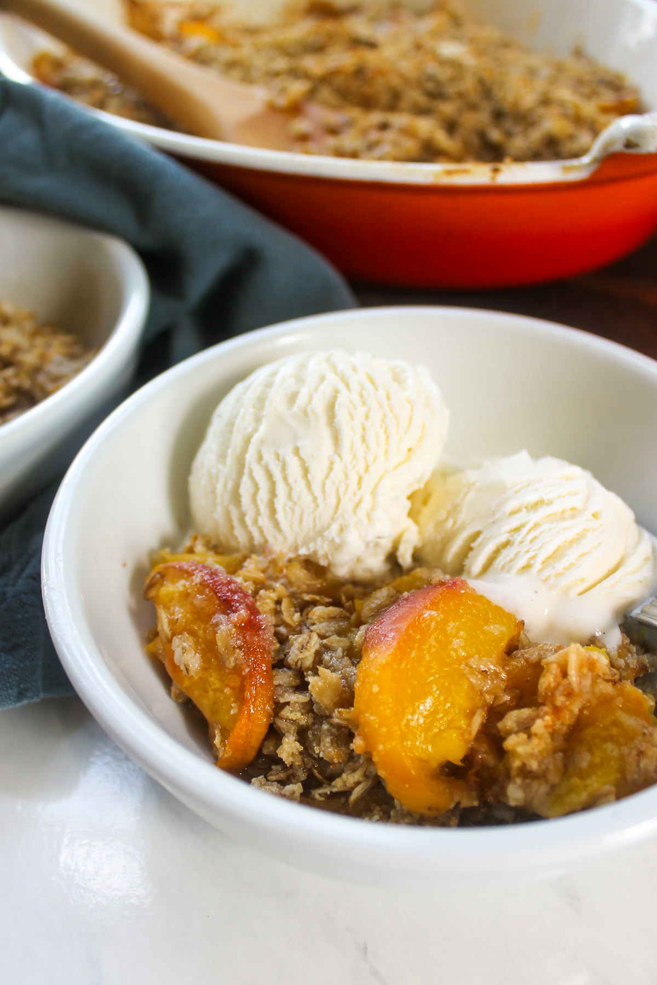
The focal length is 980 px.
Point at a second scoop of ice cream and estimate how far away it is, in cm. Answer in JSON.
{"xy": [321, 460], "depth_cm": 21.0}
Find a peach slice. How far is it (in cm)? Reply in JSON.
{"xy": [428, 689], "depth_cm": 17.0}
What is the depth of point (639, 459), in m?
0.227
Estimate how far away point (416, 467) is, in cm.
21.6
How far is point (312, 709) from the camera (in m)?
0.183
